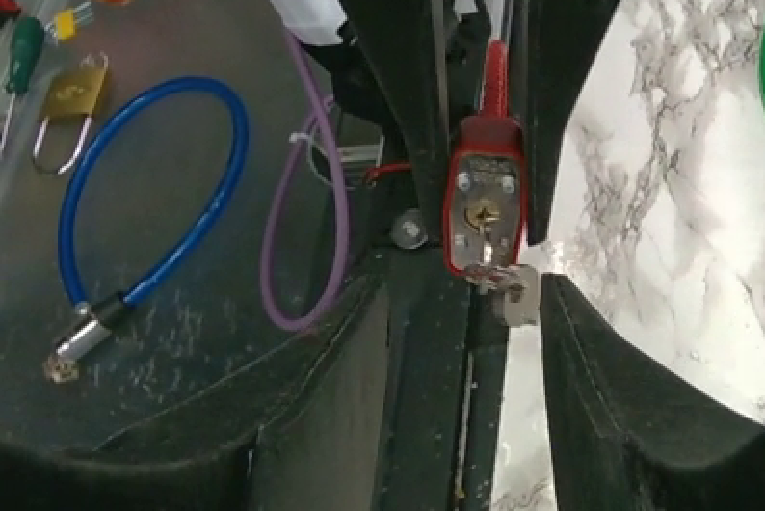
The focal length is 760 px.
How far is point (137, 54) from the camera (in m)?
0.72
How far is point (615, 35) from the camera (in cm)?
56.1
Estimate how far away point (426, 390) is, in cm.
47.9
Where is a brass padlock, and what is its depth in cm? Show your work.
Location: (76, 91)
Edges: (49, 175), (85, 67)
Apparent span = √((85 - 49)² + (175 - 67)²) = 114 px
True span ≈ 11.1 cm
Depth = focal length · true span / apparent span = 760 · 11.1 / 114 = 74.0 cm
